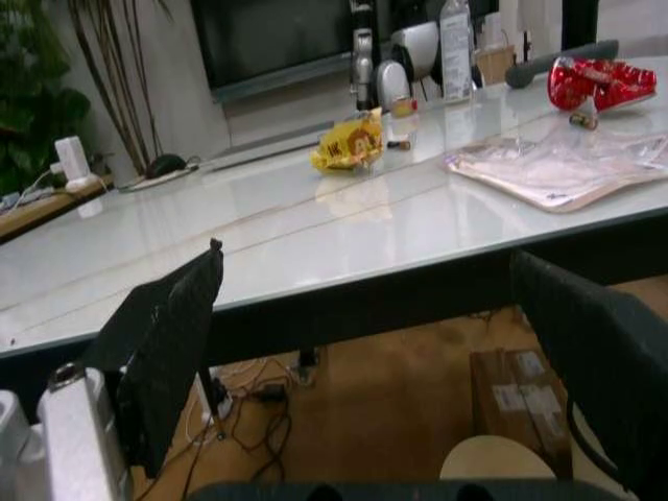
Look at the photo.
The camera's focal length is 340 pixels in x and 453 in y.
Tell me: the surface at (x=297, y=33) or the yellow wrapper at (x=350, y=143), which is nearer the camera? Answer in JSON.
=> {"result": "yellow wrapper at (x=350, y=143)"}
Tell me: the red wrapper at (x=597, y=81) or the surface at (x=166, y=82), which is nearer the camera? Answer in JSON.
=> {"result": "red wrapper at (x=597, y=81)"}
Tell me: the surface at (x=205, y=137) or the surface at (x=467, y=410), which is nearer the camera? Answer in JSON.
=> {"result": "surface at (x=467, y=410)"}
Tell me: the surface at (x=498, y=49) or the surface at (x=590, y=54), which is nearer the camera? Answer in JSON.
=> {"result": "surface at (x=590, y=54)"}
depth from camera for the surface at (x=175, y=108)
I need it in metres. Answer in JSON.
=> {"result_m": 2.53}
Could you work out the distance between the yellow wrapper at (x=350, y=143) and the red wrapper at (x=597, y=81) (metres)? Answer in JSON.
=> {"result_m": 0.31}
